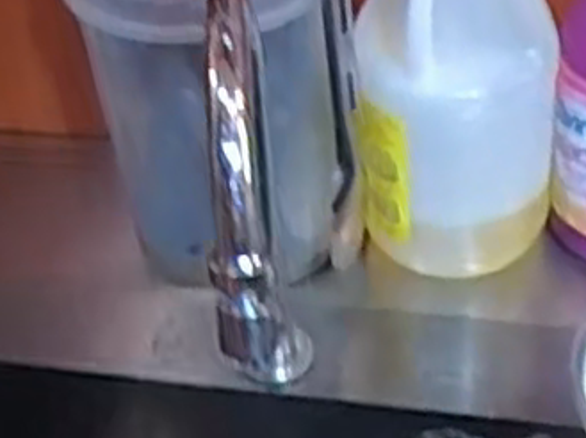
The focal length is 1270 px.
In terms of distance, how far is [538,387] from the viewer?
0.724 meters

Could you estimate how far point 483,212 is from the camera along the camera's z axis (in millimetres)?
752

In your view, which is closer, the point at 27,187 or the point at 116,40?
the point at 116,40

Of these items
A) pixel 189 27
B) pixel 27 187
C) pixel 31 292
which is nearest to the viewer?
pixel 189 27

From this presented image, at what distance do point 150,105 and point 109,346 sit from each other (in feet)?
0.503

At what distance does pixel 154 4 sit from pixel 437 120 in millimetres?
169

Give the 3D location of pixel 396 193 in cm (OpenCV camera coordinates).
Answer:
(6.2, -1.5, 75.8)

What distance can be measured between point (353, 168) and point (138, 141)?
12.7cm

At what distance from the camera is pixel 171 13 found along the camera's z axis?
0.648m

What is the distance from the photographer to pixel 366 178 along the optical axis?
76.8 cm

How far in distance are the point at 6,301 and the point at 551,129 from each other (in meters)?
0.359

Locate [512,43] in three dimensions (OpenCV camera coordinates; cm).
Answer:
(12.0, -9.6, 69.5)

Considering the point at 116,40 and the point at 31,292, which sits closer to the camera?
the point at 116,40

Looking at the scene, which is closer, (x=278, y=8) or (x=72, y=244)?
(x=278, y=8)

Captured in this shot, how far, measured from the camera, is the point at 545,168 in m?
0.753

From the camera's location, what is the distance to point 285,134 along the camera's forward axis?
0.719 m

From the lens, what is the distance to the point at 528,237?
0.786 meters

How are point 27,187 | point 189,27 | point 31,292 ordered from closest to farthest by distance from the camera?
point 189,27, point 31,292, point 27,187

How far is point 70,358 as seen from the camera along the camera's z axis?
76.3 centimetres

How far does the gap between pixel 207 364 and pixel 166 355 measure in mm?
27

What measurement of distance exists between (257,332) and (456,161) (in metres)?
0.261

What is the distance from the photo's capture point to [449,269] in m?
0.781

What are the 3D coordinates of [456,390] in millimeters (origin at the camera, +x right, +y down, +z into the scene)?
(94, 98, 727)
